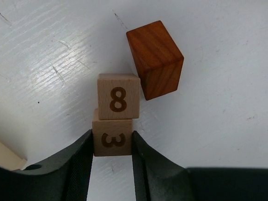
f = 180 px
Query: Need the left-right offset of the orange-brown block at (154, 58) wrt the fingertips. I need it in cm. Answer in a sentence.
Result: The left-right offset of the orange-brown block at (154, 58) with respect to the end effector is 3.0 cm right.
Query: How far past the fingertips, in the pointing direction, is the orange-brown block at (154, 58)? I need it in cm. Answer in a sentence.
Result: Measured along the approach axis, the fingertips are short of the orange-brown block at (154, 58) by 2.7 cm.
